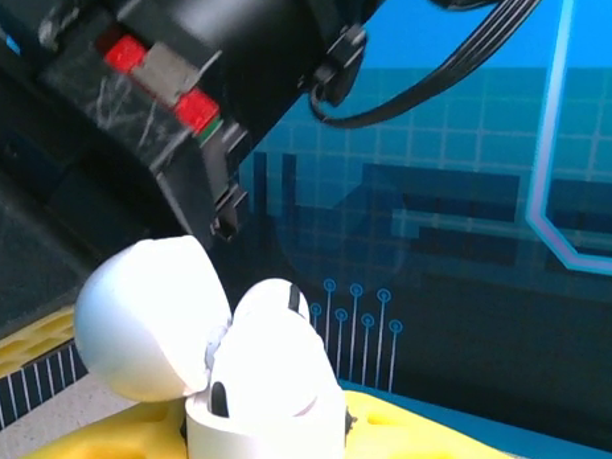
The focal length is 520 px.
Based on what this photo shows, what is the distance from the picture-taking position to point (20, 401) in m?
0.588

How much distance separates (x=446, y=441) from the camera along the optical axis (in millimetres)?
71

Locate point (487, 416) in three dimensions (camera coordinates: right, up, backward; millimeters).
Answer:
(221, -229, -648)

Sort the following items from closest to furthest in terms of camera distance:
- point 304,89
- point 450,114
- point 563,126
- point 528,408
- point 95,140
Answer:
point 95,140 < point 304,89 < point 563,126 < point 450,114 < point 528,408

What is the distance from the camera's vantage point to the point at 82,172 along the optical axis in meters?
0.090

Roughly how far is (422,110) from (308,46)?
50.0 cm

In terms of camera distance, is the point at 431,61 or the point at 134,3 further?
the point at 431,61

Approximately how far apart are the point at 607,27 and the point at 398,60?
0.641 feet

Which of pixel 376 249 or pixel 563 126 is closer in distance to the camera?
pixel 563 126

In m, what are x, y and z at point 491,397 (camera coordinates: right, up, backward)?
(0.223, -0.203, -0.640)

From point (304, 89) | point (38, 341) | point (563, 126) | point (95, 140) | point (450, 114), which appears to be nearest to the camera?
point (95, 140)

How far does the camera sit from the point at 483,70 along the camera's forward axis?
555 mm

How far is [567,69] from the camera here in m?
0.524

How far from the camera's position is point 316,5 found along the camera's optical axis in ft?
0.358

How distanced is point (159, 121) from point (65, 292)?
0.114ft

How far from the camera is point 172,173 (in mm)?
73

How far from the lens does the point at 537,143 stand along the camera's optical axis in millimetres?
552

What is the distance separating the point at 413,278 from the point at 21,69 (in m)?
0.586

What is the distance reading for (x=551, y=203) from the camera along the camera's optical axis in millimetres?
561

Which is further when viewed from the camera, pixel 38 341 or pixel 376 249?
pixel 376 249

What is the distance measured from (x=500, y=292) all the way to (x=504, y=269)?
2.9 centimetres

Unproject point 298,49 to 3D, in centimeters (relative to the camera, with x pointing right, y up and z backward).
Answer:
(-0.2, 3.9, -11.2)

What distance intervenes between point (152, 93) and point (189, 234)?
28 millimetres
